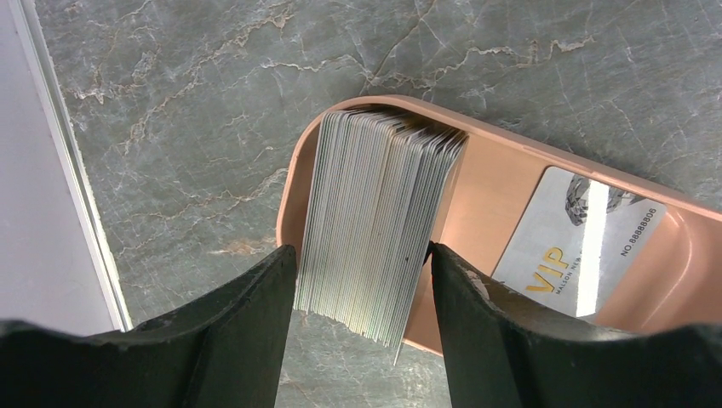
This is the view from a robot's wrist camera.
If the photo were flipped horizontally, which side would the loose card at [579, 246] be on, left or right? left
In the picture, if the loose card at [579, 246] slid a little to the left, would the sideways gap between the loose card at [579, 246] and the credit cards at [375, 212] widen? no
